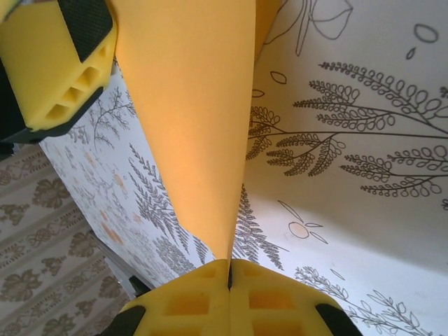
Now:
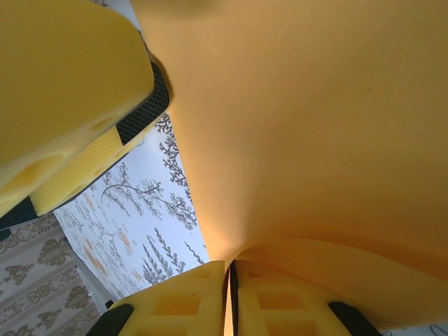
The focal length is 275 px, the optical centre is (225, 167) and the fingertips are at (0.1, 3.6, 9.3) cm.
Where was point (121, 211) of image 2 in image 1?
[108, 147]
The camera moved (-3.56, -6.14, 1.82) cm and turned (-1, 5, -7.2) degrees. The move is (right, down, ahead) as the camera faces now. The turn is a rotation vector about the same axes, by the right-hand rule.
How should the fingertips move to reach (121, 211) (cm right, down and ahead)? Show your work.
In image 1: (108, 147)
Lens distortion: small
Without the rotation = (108, 147) rotated by (1, -5, 7.2) degrees = (82, 125)
Parallax in y = 125 - 211 = -86 px
Pixels from centre = 125 - 167 = -42 px
Depth = (focal length * move down - pixels from centre * move ahead) / parallax = (275 * (-6.14) - (-42) * 1.82) / (-86) = (-1688.5 - (-76.44)) / (-86) = -1612.06 / (-86) = 18.7 cm
Right of the camera = (x - centre x) * depth / focal length = (121 - 225) * 18.7 / 275 = -7.1 cm
Down from the camera = (y - centre y) * depth / focal length = (211 - 167) * 18.7 / 275 = 3.0 cm
Offset = (right, down, depth) - fingertips = (-7.1, 3.0, 18.7) - (0.1, 3.6, 9.3) = (-7.2, -0.6, 9.4) cm
Between the fingers? no
